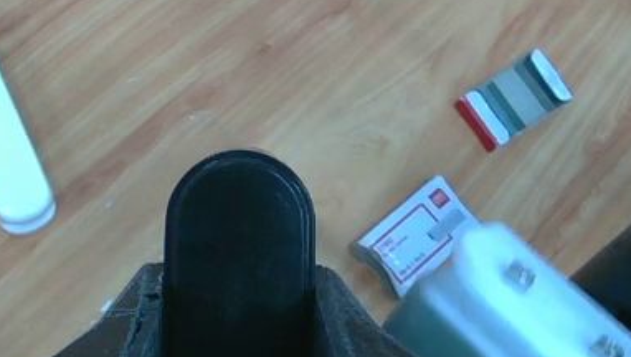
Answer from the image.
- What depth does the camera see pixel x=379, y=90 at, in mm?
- 441 millimetres
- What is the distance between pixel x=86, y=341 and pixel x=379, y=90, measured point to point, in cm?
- 36 centimetres
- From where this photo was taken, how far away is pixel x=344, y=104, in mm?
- 431 millimetres
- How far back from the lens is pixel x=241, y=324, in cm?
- 12 centimetres
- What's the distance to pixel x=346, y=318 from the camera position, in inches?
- 4 inches
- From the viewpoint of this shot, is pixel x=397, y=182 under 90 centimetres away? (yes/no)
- yes
